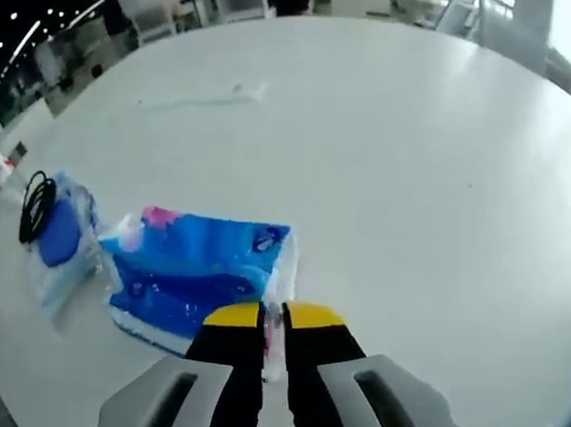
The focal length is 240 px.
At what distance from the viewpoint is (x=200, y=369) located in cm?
5.6

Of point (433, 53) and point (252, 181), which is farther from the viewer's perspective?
point (433, 53)

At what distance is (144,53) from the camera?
621 millimetres

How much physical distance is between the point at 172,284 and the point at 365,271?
128 mm

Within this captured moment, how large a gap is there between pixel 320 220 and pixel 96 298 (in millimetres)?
204

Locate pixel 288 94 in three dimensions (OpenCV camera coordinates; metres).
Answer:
(0.006, -0.155, 0.285)

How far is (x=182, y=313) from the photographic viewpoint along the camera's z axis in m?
0.136

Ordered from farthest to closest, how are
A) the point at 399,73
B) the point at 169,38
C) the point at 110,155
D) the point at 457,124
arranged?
the point at 169,38 > the point at 399,73 > the point at 110,155 > the point at 457,124

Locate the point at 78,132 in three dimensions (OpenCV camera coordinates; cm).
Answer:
(-42.7, -16.0, 33.5)

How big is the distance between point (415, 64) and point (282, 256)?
0.433 m

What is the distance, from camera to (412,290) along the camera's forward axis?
141mm

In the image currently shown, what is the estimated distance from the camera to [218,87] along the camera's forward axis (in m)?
0.322

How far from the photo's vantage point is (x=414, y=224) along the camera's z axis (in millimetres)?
168

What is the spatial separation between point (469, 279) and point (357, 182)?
12.5 cm

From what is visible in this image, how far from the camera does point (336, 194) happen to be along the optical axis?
19.0 cm

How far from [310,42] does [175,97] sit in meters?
0.308

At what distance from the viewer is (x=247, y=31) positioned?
0.537m

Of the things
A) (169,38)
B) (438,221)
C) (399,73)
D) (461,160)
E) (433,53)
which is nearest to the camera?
(438,221)

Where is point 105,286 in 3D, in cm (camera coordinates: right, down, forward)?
(-15.4, 6.7, 15.8)

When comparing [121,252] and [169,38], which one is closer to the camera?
[121,252]

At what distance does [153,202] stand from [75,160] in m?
0.242

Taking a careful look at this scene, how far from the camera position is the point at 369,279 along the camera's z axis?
15.0 cm
